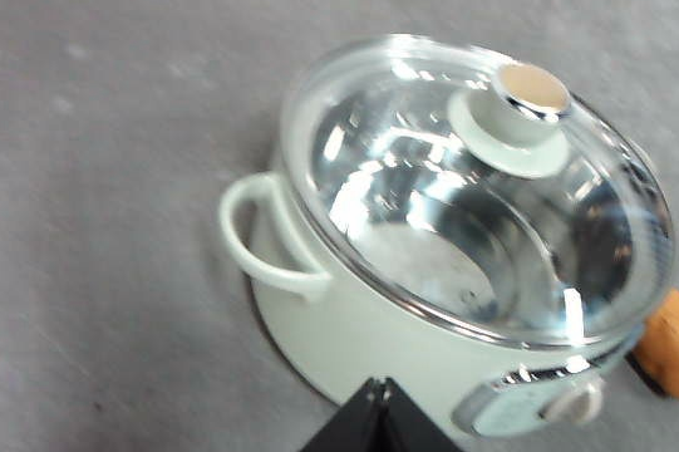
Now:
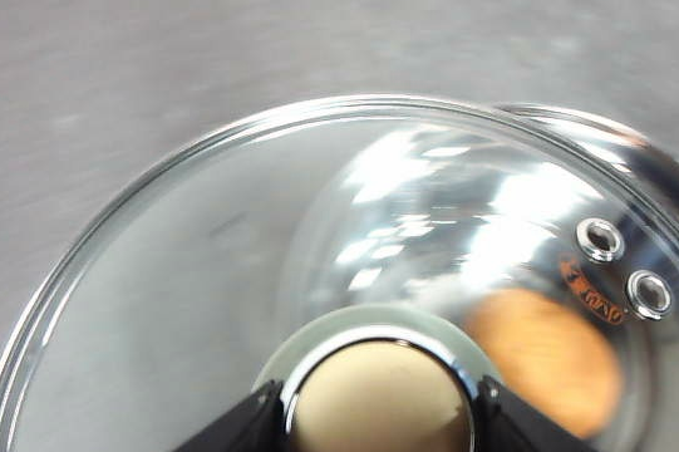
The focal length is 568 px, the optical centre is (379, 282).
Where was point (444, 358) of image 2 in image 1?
moved
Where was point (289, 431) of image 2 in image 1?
moved
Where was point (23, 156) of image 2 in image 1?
[23, 53]
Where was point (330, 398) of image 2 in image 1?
moved
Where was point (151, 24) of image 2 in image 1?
out of view
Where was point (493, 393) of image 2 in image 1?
on the gripper
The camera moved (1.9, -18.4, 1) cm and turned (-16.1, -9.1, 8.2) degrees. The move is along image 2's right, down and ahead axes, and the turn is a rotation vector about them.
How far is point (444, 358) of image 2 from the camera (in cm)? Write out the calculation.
Match in image 1: it moved, so can't triangulate
Depth by eye ≈ 11.3 cm
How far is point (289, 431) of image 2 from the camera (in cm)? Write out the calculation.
Match in image 1: it moved, so can't triangulate
Depth by eye ≈ 10.9 cm
